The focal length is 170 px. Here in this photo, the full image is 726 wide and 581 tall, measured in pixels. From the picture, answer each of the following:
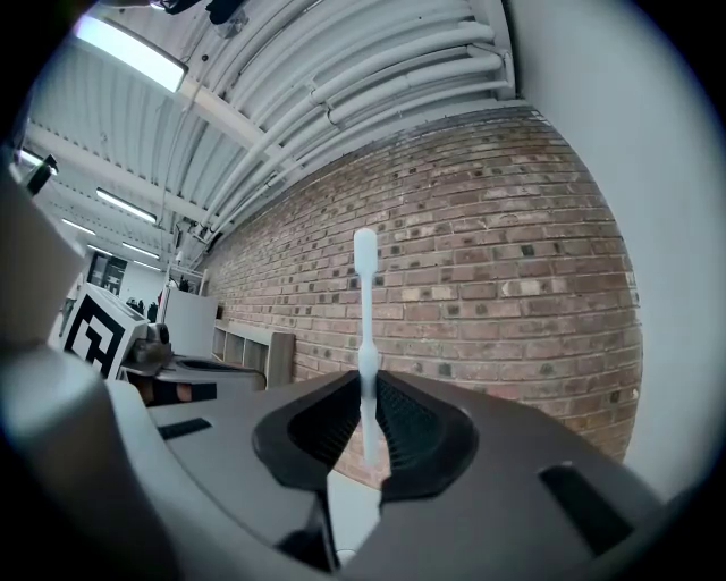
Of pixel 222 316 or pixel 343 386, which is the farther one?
pixel 222 316

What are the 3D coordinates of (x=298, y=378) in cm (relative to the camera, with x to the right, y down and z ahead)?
(-31.8, 40.9, 71.8)

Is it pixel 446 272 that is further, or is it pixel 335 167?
pixel 335 167

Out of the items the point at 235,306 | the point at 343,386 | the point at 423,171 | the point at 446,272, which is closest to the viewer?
the point at 343,386

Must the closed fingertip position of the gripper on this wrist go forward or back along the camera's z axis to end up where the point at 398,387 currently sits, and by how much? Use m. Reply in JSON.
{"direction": "back", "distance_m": 0.024}

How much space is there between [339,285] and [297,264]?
35.3 centimetres

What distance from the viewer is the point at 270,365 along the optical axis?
0.650 meters

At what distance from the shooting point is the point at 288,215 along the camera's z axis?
1.156 m

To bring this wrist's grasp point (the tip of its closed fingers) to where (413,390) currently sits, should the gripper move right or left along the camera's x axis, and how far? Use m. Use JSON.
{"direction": "right", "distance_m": 0.030}

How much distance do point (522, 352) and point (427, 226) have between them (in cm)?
51.2

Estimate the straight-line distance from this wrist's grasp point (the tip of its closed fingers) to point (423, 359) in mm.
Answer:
456

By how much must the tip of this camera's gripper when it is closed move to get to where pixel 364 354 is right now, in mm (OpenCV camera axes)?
(5, -11, 1)

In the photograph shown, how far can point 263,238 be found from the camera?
4.192ft

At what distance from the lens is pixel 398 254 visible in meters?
0.625

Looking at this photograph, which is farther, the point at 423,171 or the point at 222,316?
the point at 222,316

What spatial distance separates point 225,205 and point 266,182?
0.792 metres

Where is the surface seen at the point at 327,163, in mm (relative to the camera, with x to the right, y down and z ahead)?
(-303, -954, 1110)

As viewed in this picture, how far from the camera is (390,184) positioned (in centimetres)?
73.8

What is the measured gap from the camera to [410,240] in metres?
0.617

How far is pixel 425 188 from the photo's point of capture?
639 mm

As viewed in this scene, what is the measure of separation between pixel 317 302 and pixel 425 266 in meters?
0.496

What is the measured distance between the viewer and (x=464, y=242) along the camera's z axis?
1.693 ft

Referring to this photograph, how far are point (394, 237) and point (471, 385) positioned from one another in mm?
567

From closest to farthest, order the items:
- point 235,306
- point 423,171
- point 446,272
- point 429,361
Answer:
point 429,361
point 446,272
point 423,171
point 235,306

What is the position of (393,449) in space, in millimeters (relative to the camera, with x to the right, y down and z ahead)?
(15, 91, 77)

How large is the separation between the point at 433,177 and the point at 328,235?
1.865 ft

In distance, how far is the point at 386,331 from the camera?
1.886 ft
